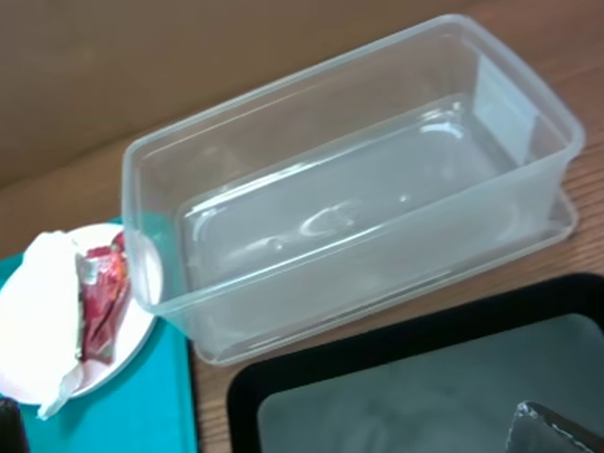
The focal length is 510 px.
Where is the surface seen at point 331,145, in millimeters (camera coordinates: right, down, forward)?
(28, -81, 512)

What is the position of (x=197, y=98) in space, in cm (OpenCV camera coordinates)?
(-13.0, -15.9, 62.3)

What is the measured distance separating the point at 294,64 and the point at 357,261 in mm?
350

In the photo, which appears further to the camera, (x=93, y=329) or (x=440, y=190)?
(x=440, y=190)

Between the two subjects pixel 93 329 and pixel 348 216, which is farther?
pixel 348 216

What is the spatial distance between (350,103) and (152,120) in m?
0.277

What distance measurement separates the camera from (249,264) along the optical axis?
1.509 feet

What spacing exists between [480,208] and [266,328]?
0.601 ft

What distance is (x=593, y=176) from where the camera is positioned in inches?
17.28

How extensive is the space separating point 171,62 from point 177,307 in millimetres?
357

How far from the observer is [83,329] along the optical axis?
42.2 centimetres

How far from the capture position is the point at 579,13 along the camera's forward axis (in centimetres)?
56.9

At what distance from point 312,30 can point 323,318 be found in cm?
36.1

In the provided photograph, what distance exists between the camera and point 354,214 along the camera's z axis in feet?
1.526

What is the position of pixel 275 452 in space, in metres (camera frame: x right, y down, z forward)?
(-0.019, 0.161, 0.352)

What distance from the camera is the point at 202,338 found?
386 millimetres

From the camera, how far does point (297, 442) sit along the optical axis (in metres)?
0.352

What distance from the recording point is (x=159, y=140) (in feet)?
1.446

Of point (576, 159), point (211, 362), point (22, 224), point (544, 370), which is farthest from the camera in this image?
point (22, 224)

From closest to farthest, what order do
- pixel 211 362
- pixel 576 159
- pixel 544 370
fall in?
pixel 544 370 < pixel 211 362 < pixel 576 159

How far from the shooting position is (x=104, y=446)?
0.385 metres

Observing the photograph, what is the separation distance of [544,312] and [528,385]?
0.053 m

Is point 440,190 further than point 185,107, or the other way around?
point 185,107
